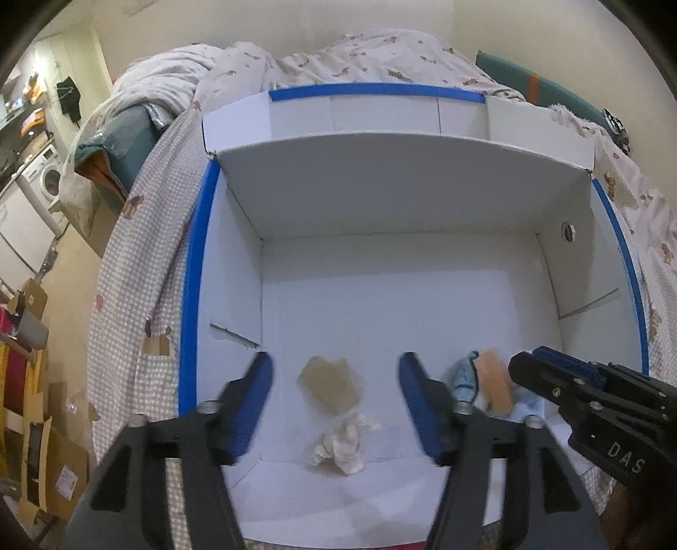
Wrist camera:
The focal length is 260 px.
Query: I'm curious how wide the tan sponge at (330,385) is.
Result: 4.5cm
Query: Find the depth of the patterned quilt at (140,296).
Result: 25.9cm
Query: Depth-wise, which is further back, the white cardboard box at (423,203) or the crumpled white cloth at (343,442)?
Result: the white cardboard box
